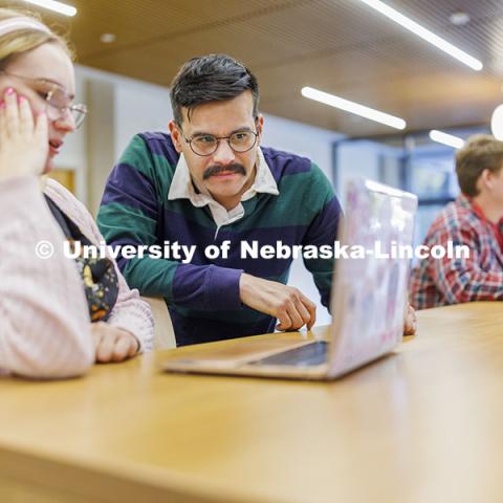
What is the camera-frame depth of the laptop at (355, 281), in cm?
84.4
